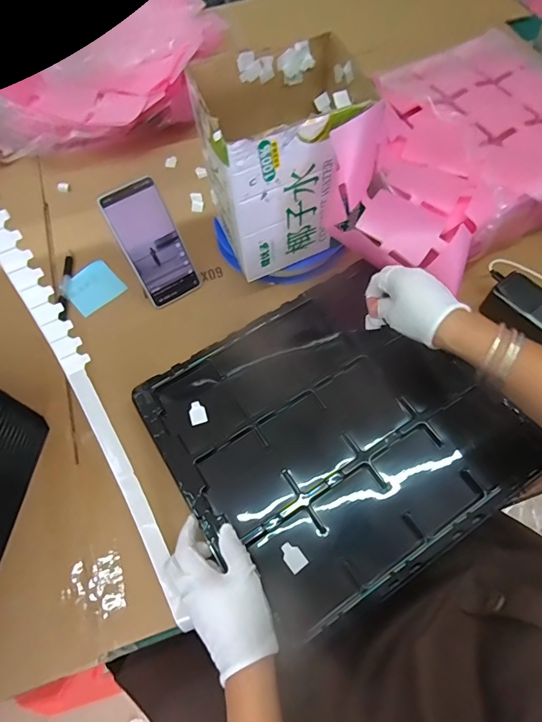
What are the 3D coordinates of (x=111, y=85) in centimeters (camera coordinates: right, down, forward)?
(-28.6, -49.2, 76.2)

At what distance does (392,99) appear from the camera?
601mm

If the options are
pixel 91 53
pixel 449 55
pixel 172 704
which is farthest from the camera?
pixel 91 53

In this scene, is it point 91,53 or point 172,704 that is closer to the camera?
point 172,704

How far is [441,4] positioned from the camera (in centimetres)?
98.5

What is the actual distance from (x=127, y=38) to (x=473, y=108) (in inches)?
24.55

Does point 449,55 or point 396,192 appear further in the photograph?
point 449,55

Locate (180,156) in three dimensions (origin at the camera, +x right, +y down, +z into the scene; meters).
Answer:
(-0.163, -0.369, 0.766)

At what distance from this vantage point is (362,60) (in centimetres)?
112.5

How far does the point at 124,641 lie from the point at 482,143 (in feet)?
2.433

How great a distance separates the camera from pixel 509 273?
22.78 inches

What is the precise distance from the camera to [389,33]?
1.063 metres

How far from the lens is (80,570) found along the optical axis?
47.1 centimetres

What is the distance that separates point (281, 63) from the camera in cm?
50.5

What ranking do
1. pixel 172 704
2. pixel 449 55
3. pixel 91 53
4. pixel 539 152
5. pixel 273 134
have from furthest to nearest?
pixel 91 53, pixel 449 55, pixel 539 152, pixel 172 704, pixel 273 134

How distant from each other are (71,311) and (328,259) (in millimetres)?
383

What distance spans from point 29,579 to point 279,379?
0.355m

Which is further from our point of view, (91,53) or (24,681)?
(91,53)

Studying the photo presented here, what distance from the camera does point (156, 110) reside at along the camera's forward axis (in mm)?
742

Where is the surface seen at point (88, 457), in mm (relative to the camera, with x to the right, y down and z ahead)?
(-228, 120, 532)

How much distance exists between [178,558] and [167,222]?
1.360 ft

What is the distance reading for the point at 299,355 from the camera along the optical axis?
1.743 feet

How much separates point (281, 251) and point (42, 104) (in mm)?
548
